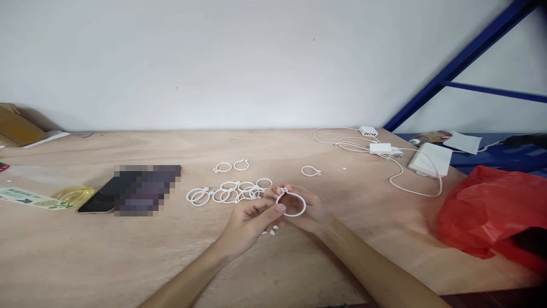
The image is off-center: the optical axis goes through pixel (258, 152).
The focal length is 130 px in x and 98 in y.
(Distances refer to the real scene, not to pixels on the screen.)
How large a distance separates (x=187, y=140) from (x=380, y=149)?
2.345ft

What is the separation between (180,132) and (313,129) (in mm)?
592

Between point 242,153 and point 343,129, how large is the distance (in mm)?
501

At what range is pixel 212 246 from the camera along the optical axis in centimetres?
18.5

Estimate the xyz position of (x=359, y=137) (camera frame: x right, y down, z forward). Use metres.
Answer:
(0.433, -0.088, 0.566)

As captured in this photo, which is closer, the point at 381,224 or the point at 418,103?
the point at 381,224

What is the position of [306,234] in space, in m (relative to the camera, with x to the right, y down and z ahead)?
(0.094, 0.211, 0.259)

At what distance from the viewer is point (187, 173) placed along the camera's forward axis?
391 millimetres

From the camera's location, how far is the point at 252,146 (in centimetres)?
49.8

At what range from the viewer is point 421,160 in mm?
420

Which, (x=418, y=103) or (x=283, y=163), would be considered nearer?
(x=283, y=163)

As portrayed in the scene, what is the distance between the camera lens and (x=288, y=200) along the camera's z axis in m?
0.249

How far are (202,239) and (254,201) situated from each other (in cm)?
16.0

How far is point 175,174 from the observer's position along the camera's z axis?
0.390m

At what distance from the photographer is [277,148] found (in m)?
0.486

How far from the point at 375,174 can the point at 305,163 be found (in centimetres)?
20.9

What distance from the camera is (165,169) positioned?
0.363 m

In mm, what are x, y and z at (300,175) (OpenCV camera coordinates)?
(121, 87, 386)

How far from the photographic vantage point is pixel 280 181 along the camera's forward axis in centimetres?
36.8

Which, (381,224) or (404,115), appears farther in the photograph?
(404,115)

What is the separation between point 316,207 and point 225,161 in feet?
0.993
